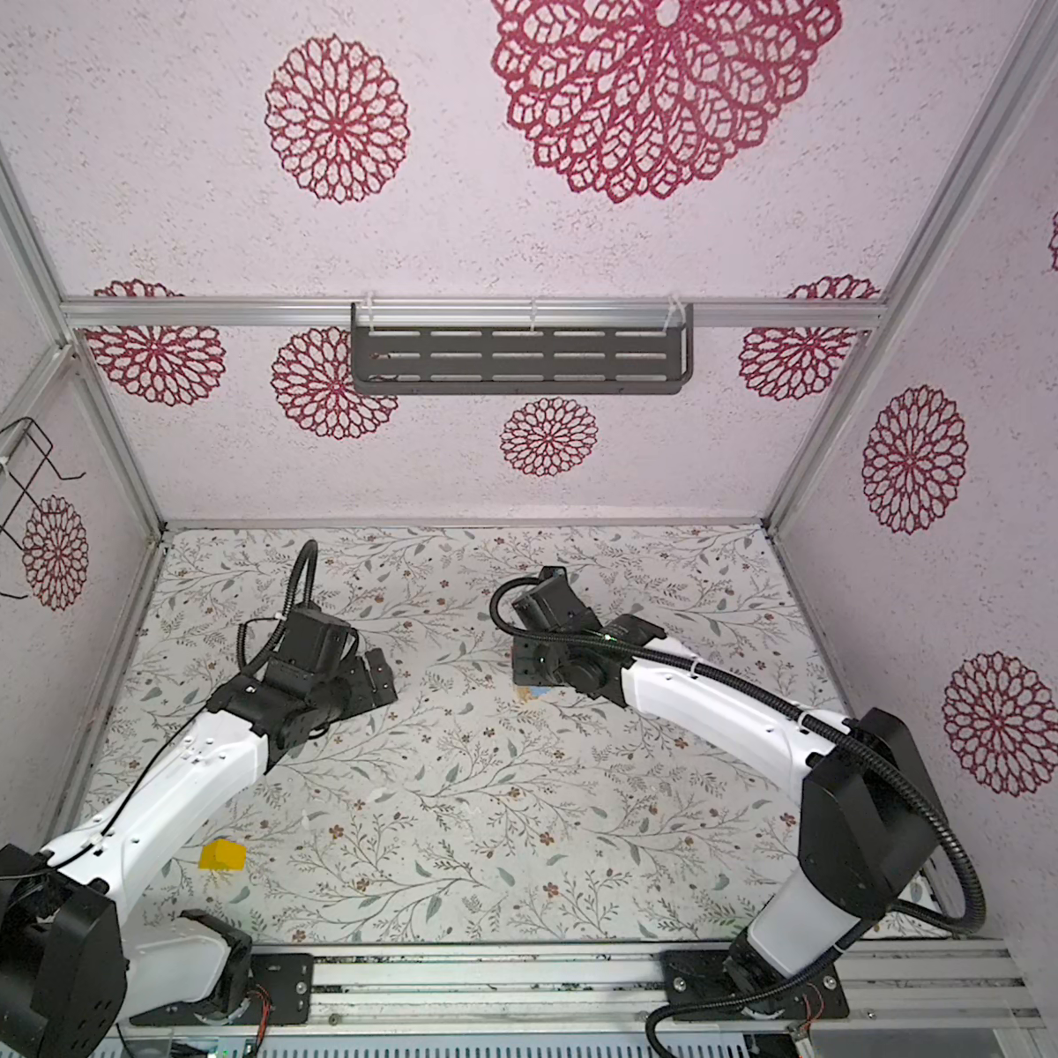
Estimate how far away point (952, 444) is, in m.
0.868
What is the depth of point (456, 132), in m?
0.791
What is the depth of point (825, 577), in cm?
113.0
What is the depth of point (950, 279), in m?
0.869
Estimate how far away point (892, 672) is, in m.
0.984
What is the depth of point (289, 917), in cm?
80.8
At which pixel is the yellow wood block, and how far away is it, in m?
(222, 854), 0.846 m
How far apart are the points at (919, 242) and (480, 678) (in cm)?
84.7
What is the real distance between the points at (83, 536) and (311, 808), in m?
0.571
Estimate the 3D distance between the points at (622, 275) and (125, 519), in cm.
93.2
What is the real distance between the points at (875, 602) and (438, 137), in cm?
91.3
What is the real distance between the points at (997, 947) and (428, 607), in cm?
86.4
